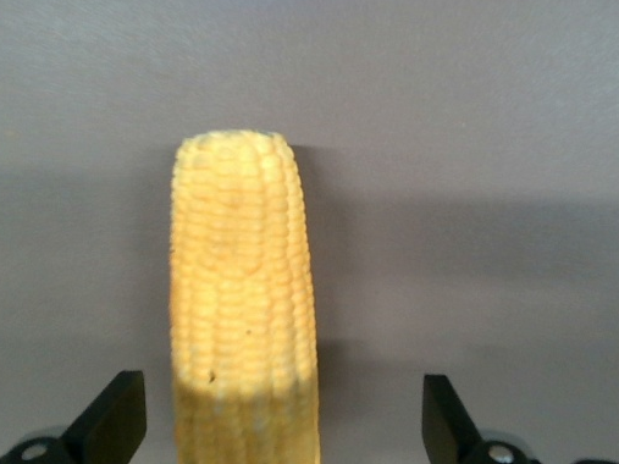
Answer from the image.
The sideways correction needed to align the end effector with the corn is 12 mm left.
